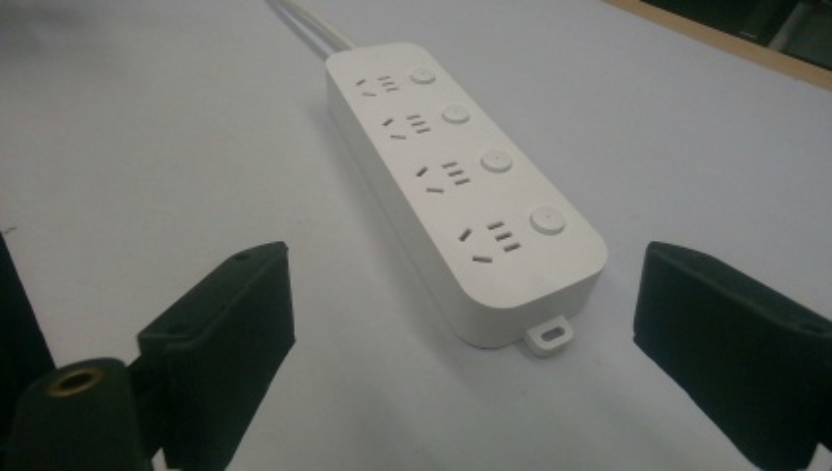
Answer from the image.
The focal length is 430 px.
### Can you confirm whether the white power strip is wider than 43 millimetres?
yes

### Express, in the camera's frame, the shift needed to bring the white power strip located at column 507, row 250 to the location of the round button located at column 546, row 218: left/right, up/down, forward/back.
19 millimetres right / 13 millimetres up / 10 millimetres forward

